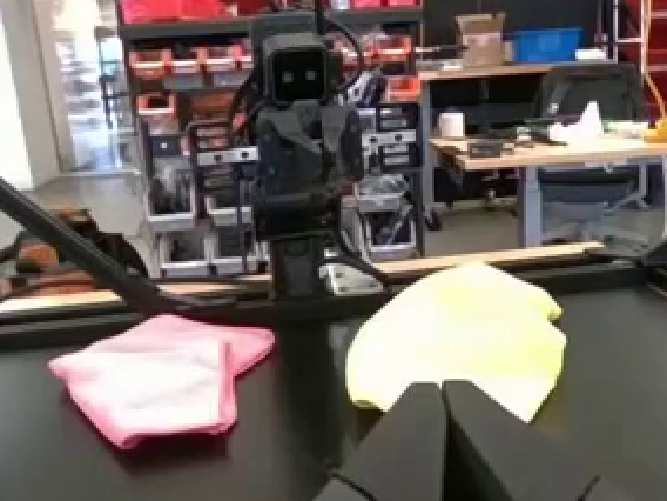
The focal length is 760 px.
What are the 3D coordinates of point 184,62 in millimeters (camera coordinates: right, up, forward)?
(-498, 628, 2617)

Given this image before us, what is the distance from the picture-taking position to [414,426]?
8.7cm

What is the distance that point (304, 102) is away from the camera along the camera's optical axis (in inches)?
23.33

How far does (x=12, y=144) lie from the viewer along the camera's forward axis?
15.412 feet

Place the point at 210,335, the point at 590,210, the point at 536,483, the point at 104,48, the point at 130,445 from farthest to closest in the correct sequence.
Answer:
1. the point at 104,48
2. the point at 590,210
3. the point at 210,335
4. the point at 130,445
5. the point at 536,483

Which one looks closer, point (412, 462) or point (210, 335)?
point (412, 462)

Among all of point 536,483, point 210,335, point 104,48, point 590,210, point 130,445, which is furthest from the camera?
point 104,48

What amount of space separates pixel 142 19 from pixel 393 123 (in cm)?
92.2

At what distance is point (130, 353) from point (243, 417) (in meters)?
0.124

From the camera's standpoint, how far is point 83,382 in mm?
582

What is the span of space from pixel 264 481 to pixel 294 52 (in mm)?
315

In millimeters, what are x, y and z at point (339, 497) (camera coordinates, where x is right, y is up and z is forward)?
(1, -23, 69)

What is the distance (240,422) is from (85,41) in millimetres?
4567

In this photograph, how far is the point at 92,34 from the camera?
183.62 inches

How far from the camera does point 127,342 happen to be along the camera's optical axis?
660 millimetres

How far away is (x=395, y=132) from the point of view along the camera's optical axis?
2.579 metres

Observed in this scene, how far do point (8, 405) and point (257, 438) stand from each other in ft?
0.733

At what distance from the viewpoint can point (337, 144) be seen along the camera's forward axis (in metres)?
0.571

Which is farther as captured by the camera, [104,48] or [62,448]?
[104,48]

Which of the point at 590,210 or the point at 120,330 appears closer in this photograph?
the point at 120,330

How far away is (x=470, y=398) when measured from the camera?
3.84 inches

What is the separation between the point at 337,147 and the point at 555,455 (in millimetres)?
502

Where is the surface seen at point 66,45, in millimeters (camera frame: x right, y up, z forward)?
(-1589, 1217, 4681)
